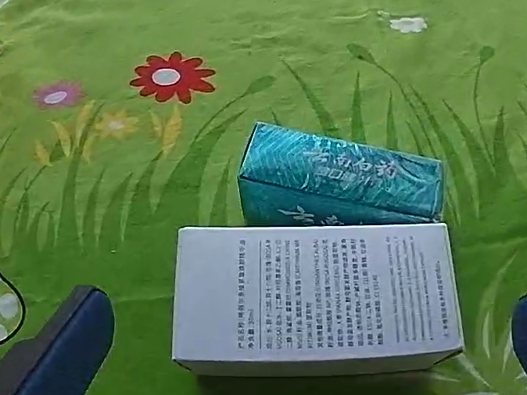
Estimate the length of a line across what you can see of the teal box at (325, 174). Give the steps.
True span ≈ 6.9 cm
Edges: (238, 174), (442, 174)
Span in pixels = 442 − 238 = 204 px
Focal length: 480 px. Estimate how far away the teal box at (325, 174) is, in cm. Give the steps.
Depth = focal length × true span / span in pixels = 480 × 6.9 / 204 = 16.2 cm
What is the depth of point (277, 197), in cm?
15.8
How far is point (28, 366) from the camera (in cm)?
7.4
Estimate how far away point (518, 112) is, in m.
0.220
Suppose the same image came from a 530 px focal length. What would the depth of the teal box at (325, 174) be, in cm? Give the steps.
Depth = focal length × true span / span in pixels = 530 × 6.9 / 204 = 17.9 cm
